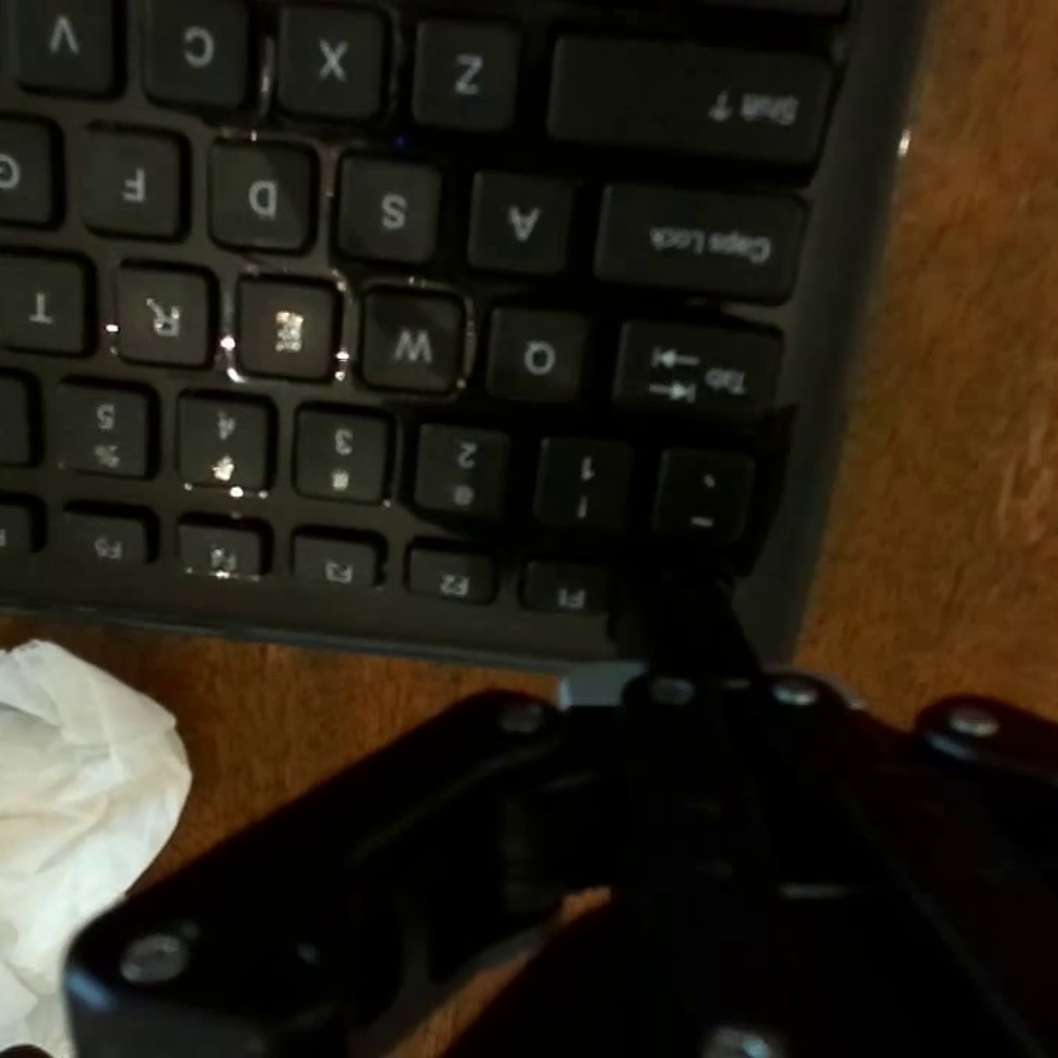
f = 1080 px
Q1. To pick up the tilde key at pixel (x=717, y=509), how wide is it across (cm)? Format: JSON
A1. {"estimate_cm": 1.4}

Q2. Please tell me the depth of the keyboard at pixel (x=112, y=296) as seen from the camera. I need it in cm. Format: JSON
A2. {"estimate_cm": 16.3}

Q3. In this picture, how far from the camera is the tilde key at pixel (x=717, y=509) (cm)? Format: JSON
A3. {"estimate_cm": 16.8}

